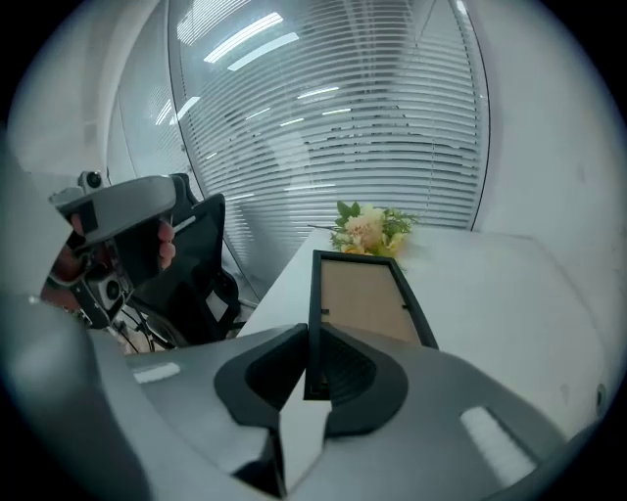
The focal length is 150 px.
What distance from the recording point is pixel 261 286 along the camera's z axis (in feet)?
3.24

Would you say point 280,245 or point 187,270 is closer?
point 187,270

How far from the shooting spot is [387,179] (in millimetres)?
387

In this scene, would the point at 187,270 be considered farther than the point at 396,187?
Yes

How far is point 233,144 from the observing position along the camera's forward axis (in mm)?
458

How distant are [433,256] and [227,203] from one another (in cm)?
80.8

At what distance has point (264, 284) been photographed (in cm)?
96.3

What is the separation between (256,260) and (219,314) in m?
0.35

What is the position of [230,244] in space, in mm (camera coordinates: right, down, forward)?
(-492, -31, 818)

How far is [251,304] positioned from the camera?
1188mm

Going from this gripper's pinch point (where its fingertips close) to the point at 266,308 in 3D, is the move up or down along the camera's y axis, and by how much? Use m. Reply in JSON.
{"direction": "down", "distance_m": 0.057}

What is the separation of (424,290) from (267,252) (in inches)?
27.24

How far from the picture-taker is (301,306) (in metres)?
0.25

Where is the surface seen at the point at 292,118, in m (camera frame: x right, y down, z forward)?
(-0.063, -0.399, 0.363)

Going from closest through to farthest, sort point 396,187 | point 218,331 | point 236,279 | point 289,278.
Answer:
1. point 289,278
2. point 396,187
3. point 218,331
4. point 236,279

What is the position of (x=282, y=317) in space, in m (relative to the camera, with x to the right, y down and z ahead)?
(-0.052, 0.117, 0.236)

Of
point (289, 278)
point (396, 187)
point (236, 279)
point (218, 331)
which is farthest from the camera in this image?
point (236, 279)

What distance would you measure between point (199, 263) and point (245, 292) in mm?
643

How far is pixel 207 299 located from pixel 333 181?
71.5cm

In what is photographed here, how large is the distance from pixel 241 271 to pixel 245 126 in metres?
0.83

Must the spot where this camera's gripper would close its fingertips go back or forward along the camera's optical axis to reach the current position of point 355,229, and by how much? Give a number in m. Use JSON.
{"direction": "forward", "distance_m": 0.184}

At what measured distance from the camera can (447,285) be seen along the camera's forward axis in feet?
0.69

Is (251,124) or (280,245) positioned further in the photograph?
(280,245)

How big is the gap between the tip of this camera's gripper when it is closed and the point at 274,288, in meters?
0.21

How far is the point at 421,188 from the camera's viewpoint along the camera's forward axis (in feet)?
1.19

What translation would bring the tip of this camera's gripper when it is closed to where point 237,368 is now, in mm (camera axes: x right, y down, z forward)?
(-26, -1, -57)

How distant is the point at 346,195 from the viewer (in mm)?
457
